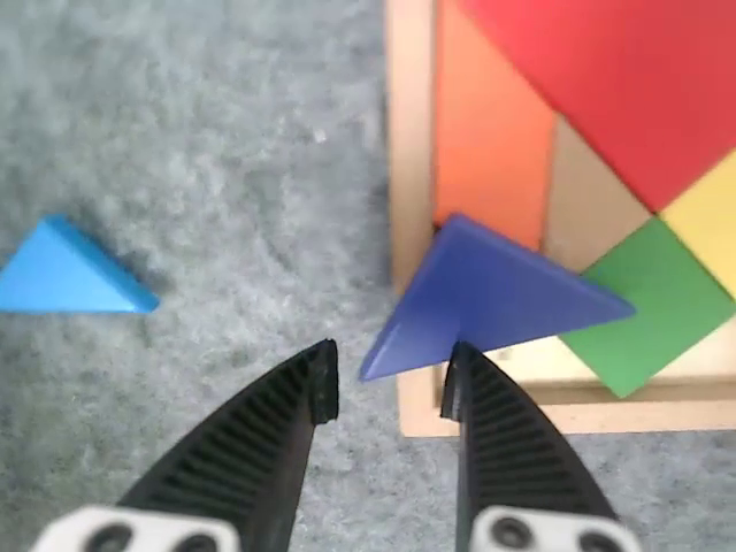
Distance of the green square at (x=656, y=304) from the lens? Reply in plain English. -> Roughly 12.8 cm from the viewpoint.
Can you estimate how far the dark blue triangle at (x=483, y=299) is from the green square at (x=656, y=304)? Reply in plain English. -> Just about 4.5 cm.
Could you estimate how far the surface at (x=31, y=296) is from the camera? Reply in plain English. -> Looks like 13.4 cm.
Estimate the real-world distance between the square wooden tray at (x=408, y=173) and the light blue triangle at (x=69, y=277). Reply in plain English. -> 9.0 cm or so.
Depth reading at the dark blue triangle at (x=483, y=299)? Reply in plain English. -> Looks like 12.0 cm.
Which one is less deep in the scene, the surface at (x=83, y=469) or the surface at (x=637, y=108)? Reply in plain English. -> Should be the surface at (x=637, y=108).
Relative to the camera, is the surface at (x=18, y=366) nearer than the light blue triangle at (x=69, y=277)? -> no
